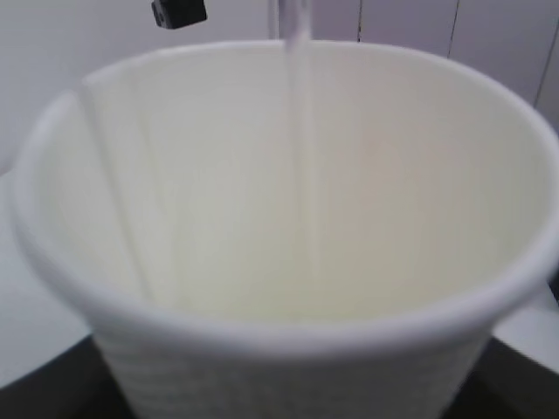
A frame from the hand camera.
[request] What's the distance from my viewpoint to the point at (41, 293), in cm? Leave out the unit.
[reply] 34.7
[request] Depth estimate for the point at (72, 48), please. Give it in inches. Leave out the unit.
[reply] 24.3
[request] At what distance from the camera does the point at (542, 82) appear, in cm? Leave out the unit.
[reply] 212.0
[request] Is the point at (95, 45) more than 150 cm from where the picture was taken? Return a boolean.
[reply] false
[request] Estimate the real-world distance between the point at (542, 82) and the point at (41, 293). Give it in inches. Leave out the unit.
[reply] 94.2
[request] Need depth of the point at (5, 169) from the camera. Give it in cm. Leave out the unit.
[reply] 56.3
